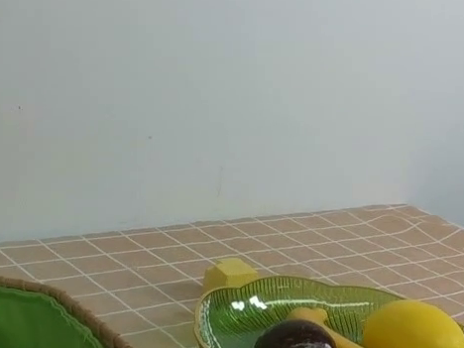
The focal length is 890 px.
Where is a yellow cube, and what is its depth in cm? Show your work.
Pixel: (230, 274)
Edge pixels: (204, 277), (254, 268)
Span in pixels = sqrt((254 - 204)**2 + (277 - 268)**2) = 51 px
Physical span ~ 4.9 cm
Distance from the camera = focal length * physical span / span in pixels = 890 * 4.9 / 51 = 85.5 cm
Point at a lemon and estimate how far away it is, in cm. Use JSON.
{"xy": [411, 331], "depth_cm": 72.2}
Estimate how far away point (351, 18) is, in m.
1.11
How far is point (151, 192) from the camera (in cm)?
101.8
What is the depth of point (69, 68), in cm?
89.0
